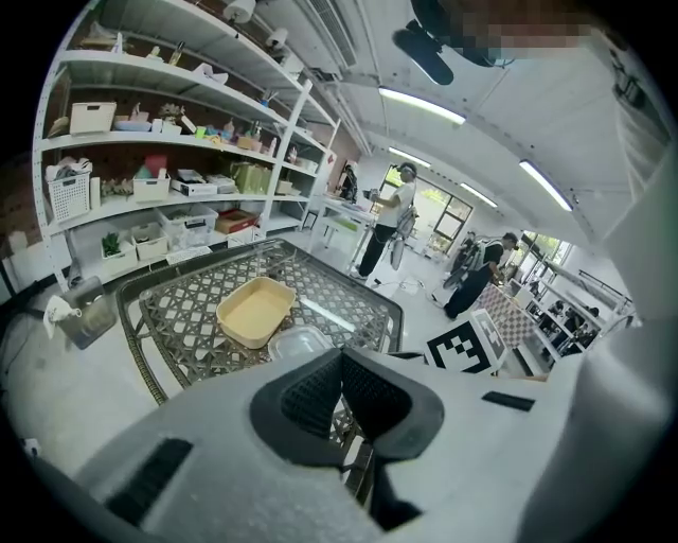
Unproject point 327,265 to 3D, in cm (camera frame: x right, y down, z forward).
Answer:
(-4.9, -1.7, 64.6)

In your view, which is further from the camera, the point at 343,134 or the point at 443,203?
the point at 443,203

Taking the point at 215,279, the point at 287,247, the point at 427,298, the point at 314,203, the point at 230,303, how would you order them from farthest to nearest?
the point at 314,203 → the point at 427,298 → the point at 287,247 → the point at 215,279 → the point at 230,303

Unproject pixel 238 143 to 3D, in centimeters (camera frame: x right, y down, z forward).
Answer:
(-83.0, -103.7, 97.5)

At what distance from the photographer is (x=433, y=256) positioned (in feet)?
16.834

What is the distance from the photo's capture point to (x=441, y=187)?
434.3 centimetres

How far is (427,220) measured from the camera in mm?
4829

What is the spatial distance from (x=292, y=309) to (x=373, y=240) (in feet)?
5.316

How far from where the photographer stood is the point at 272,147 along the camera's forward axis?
1.363m

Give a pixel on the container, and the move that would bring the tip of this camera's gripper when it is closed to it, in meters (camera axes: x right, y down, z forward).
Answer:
(300, 340), offset (-0.091, 0.096, 0.203)

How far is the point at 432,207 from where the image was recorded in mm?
4640

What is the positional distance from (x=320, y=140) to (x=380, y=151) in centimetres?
286.1

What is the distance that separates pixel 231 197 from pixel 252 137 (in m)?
0.659

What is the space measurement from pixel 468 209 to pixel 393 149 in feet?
10.349

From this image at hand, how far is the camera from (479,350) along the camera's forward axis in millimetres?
117

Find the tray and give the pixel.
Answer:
[254,310]

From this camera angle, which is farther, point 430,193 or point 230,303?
point 430,193

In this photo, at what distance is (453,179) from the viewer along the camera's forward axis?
3846 millimetres

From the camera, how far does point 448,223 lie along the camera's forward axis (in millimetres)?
4608
